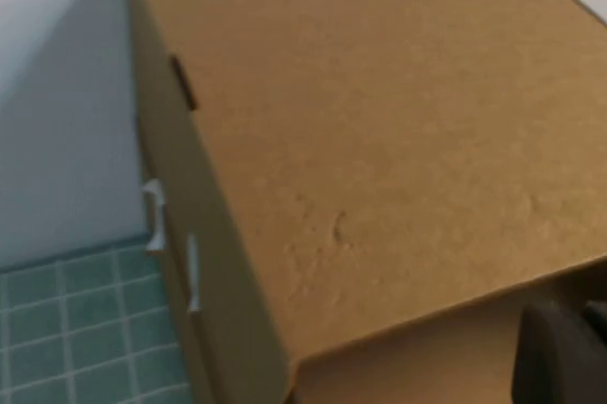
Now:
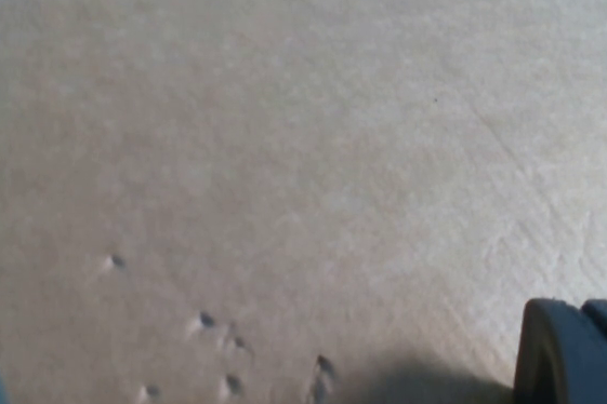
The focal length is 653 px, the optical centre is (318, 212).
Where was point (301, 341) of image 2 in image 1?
[342, 216]
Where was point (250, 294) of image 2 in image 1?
[324, 201]
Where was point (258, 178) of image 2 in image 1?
[331, 166]
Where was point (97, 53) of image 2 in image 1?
[273, 129]
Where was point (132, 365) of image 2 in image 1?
[280, 218]
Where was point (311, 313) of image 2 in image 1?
[347, 208]
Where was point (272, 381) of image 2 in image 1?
[329, 226]
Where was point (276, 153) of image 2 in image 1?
[340, 158]
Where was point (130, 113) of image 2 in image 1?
[283, 147]
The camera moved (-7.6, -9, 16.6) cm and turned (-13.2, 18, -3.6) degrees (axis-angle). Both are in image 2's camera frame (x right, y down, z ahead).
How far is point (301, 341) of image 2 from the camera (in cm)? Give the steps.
Same point in image 1: (342, 216)
Lens distortion: small
Without the rotation = (342, 216) rotated by (13.2, -18, 3.6) degrees = (134, 54)
Parallax in y = 54 − 341 = -287 px
Pixels from centre = 54 − 212 = -158 px
Depth = (focal length × move down − pixels from centre × move ahead) / parallax = (653 × (-9) − (-158) × 16.6) / (-287) = (-5877 − (-2622.8)) / (-287) = -3254.2 / (-287) = 11.3 cm
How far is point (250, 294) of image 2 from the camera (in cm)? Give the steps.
Same point in image 1: (324, 201)
Lens distortion: small
Without the rotation = (324, 201) rotated by (13.2, -18, 3.6) degrees = (114, 35)
Parallax in y = 35 − 294 = -259 px
Pixels from centre = 35 − 212 = -177 px
Depth = (focal length × move down − pixels from centre × move ahead) / parallax = (653 × (-9) − (-177) × 16.6) / (-259) = (-5877 − (-2938.2)) / (-259) = -2938.8 / (-259) = 11.3 cm
